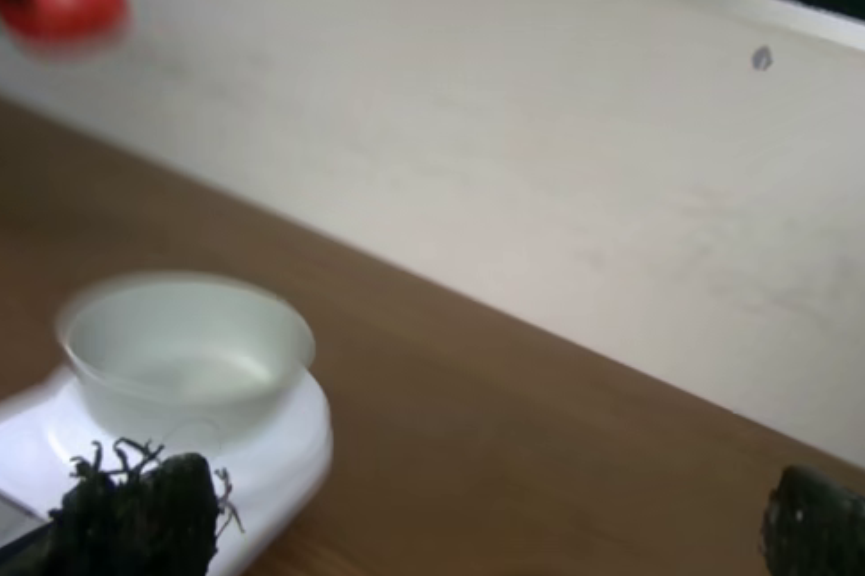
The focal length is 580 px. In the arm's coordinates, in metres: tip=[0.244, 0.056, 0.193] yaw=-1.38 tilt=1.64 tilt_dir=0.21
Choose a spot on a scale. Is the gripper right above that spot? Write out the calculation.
Scale: at (8, 448)
Spot straight below the gripper: below the image
Offset right in the image ~ -0.202 m
Offset up in the image ~ 0.157 m
Image right, in the arm's axes = (cos(yaw), sin(yaw)) = (cos(-1.38), sin(-1.38)) = (0.190, -0.982)
Image up, in the arm's axes = (-sin(yaw), cos(yaw)) = (0.982, 0.190)
Move = offset right * image right + offset up * image up = -0.202 * (0.190, -0.982) + 0.157 * (0.982, 0.190) = (0.116, 0.228) m
New position = tip + move = (0.244, 0.056) + (0.116, 0.228) = (0.360, 0.284) m
Length of the move = sqrt(0.116**2 + 0.228**2) = 0.256 m
Lined up (within 0.02 m)? 0.256 >= 0.02, so no
